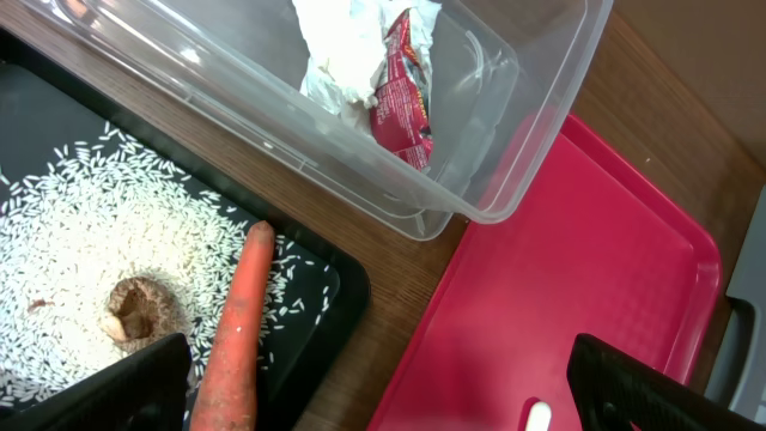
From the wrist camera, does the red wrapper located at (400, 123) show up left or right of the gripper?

right

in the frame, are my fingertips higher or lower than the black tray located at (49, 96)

lower

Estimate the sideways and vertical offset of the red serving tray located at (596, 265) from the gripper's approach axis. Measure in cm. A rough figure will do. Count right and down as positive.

20, 13

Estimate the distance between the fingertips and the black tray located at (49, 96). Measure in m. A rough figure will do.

0.26

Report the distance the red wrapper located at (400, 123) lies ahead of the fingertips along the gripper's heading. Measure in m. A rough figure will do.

0.18

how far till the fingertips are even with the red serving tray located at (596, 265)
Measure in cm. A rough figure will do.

24

